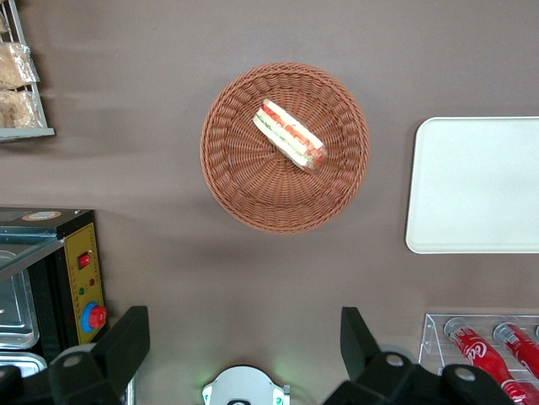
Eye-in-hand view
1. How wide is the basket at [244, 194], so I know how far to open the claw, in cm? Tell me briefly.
Measured across, the basket at [244, 194] comes to 29 centimeters.
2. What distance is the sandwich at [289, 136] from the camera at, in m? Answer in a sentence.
The camera sees the sandwich at [289, 136] at a depth of 0.51 meters.
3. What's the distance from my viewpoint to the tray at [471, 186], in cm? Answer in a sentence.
In this image, the depth of the tray at [471, 186] is roughly 63 centimeters.
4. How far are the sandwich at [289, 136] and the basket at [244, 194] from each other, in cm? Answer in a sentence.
The segment joining the sandwich at [289, 136] and the basket at [244, 194] has a length of 16 centimeters.
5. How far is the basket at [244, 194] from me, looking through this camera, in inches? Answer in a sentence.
The estimated depth of the basket at [244, 194] from the camera is 25 inches.
